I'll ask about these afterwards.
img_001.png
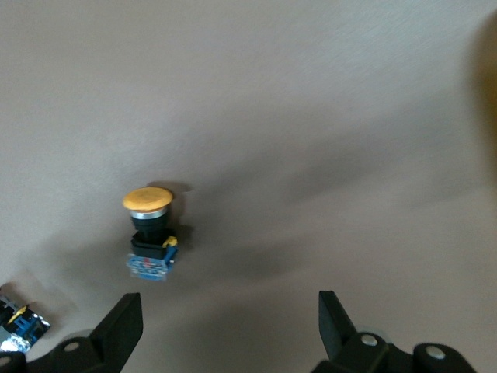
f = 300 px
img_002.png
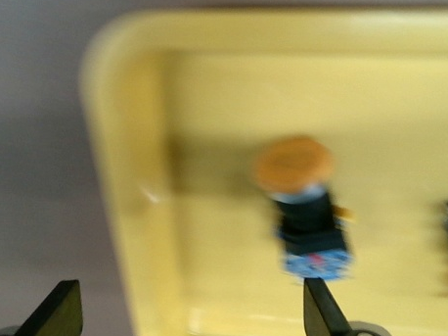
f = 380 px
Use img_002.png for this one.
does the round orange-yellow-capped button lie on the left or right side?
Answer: Right
